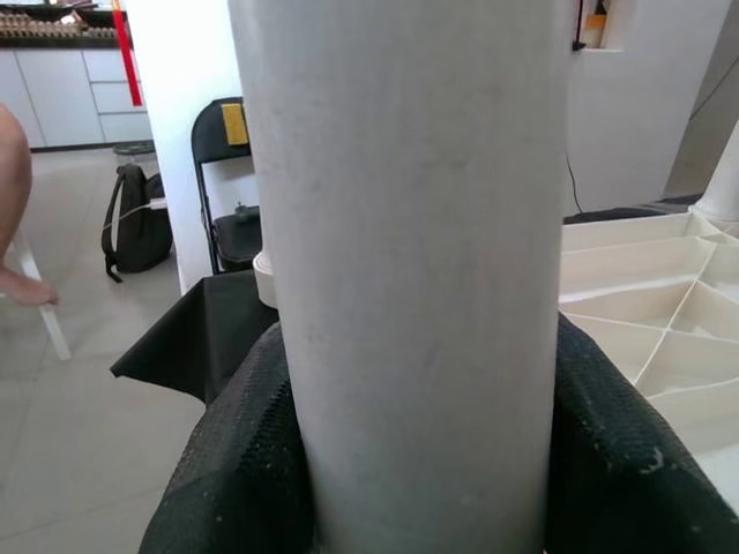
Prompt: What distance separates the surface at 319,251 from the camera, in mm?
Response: 54 mm

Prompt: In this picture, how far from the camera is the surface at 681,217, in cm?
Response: 55.1 cm

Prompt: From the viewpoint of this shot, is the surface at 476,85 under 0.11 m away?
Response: yes

